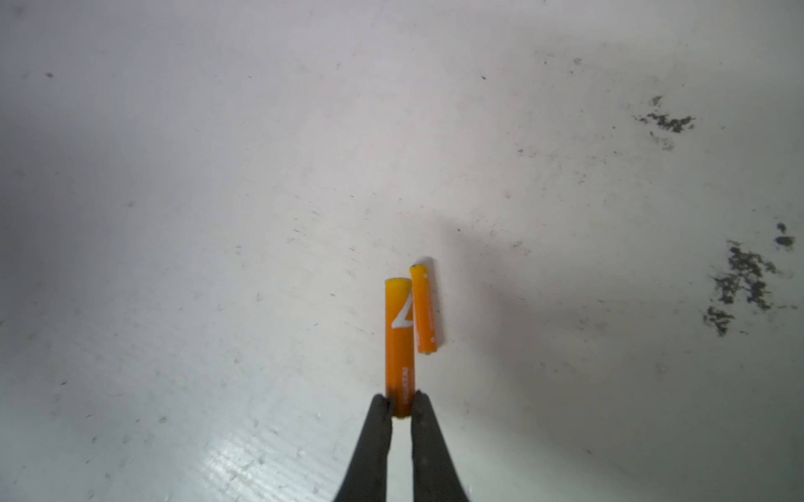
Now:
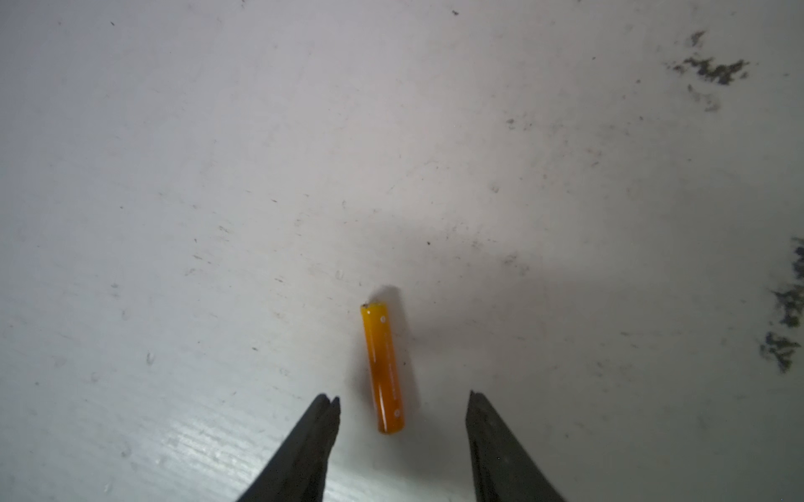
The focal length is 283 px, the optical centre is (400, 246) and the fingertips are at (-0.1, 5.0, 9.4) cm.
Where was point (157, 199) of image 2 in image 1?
[271, 191]
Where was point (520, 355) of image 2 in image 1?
[522, 311]
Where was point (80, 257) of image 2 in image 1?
[216, 226]
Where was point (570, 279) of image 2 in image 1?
[560, 260]
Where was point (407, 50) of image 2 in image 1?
[448, 101]
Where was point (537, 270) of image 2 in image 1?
[537, 252]
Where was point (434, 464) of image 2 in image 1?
[456, 383]
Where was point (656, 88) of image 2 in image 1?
[626, 132]
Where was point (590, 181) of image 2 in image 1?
[577, 193]
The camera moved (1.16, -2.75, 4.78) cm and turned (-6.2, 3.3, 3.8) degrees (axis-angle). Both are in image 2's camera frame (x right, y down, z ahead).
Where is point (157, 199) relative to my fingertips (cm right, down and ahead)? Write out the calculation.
In image 1: (271, 191)
Lens distortion: small
With the camera's turn undone = (271, 191) rotated by (6.2, -3.3, -3.8) degrees = (242, 166)
Parallax in x = 242 - 157 = 85 px
Pixels from centre = 242 - 400 = -158 px
Depth = (focal length × move right - pixels from centre × move ahead) / parallax = (283 × 1.16 - (-158) × 4.78) / 85 = (328.28 - (-755.24)) / 85 = 1083.52 / 85 = 12.7 cm
Right of the camera = (x - centre x) × depth / focal length = (157 - 400) × 12.7 / 283 = -10.9 cm
Down from the camera = (y - centre y) × depth / focal length = (199 - 246) × 12.7 / 283 = -2.1 cm
Offset = (right, down, depth) - fingertips = (-10.9, -2.1, 12.7) - (-0.1, 5.0, 9.4) = (-10.8, -7.1, 3.3) cm
Is that point where the fingertips would close? no
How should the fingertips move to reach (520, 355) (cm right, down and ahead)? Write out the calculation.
In image 1: (522, 311)
Lens distortion: small
With the camera's turn undone = (522, 311) rotated by (6.2, -3.3, -3.8) degrees = (504, 271)
Parallax in y = 271 - 355 = -84 px
Pixels from centre = 271 - 246 = 25 px
Depth = (focal length × move down - pixels from centre × move ahead) / parallax = (283 × (-2.75) - 25 × 4.78) / (-84) = (-778.25 - 119.5) / (-84) = -897.75 / (-84) = 10.7 cm
Right of the camera ≈ 4.5 cm
Down from the camera ≈ 3.9 cm
Offset = (right, down, depth) - fingertips = (4.5, 3.9, 10.7) - (-0.1, 5.0, 9.4) = (4.6, -1.1, 1.3) cm
Is that point where the fingertips would close? no
